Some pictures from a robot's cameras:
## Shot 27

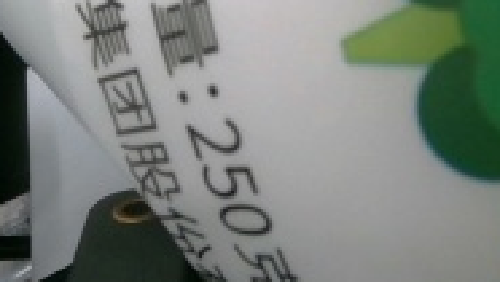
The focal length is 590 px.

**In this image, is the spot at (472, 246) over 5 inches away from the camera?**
no

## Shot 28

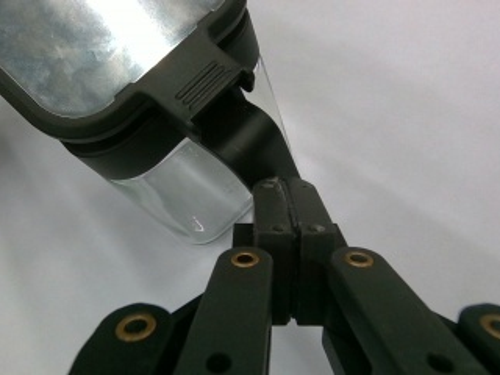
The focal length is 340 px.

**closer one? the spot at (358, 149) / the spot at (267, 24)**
Pretty sure it's the spot at (358, 149).

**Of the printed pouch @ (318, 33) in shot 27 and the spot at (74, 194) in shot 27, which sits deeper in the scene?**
The spot at (74, 194) in shot 27 is further away.

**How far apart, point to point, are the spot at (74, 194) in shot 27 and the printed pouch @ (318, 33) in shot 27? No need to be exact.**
That's roughly 10 inches.

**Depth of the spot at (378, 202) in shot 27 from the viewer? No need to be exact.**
That's 2 inches.

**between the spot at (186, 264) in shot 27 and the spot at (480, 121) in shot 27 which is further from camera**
I'd go with the spot at (186, 264) in shot 27.

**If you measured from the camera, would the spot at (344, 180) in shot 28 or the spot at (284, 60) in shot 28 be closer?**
The closer one is the spot at (344, 180) in shot 28.

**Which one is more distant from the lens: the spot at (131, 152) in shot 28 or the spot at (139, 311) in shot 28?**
The spot at (131, 152) in shot 28 lies farther out.

